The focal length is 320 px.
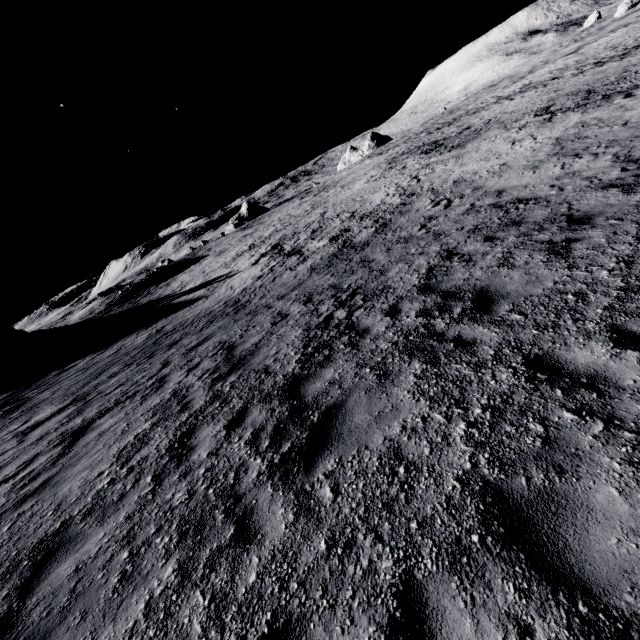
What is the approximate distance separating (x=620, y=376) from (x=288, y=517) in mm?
3995

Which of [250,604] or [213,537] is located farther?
[213,537]

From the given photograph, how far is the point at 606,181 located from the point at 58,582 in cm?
1451

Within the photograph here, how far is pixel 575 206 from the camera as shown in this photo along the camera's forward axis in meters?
8.70

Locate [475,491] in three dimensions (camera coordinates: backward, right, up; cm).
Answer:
(-301, 146, -161)

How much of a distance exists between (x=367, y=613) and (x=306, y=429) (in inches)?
96.7

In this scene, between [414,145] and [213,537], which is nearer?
[213,537]

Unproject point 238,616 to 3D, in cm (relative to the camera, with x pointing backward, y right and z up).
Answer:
(-280, -71, -259)

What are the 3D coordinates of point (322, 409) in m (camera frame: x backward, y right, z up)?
(-5.08, 0.04, -1.42)

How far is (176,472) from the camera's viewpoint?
16.5 ft

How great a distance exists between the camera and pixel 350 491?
3.52m

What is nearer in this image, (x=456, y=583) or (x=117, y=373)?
(x=456, y=583)

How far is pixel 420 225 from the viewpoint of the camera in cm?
1391

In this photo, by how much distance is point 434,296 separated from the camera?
7.29m

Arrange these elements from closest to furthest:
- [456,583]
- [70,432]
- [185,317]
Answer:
[456,583] → [70,432] → [185,317]

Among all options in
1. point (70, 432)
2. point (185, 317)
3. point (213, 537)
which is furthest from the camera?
point (185, 317)

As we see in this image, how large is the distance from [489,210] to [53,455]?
48.4 feet

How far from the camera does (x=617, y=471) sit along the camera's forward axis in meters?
2.71

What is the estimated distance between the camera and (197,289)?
1062 inches

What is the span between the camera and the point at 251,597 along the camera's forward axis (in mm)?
2902

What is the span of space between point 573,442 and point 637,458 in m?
0.44

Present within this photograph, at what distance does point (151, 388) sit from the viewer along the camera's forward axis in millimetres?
9000

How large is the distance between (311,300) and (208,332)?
14.5 feet
